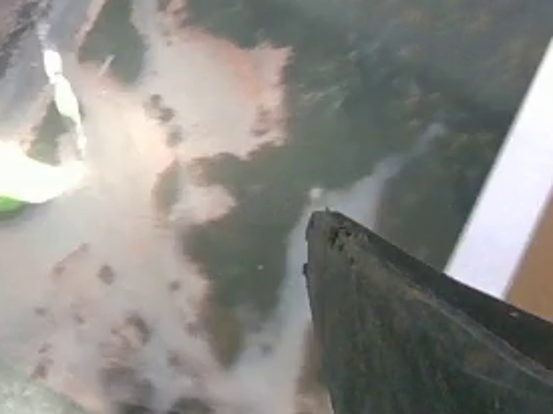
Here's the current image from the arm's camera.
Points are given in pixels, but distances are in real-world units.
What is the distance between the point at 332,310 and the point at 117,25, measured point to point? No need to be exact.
roughly 7 in

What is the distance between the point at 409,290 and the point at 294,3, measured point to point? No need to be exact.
roughly 7 in

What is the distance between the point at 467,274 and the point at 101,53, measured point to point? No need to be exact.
roughly 5 in

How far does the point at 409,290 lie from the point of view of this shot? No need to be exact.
Maybe 4 in.

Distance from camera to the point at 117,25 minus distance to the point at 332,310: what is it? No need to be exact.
by 5 in

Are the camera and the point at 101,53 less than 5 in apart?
nope

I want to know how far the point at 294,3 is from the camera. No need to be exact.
The depth is 11 in.

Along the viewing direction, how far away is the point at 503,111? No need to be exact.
It's about 10 in away.

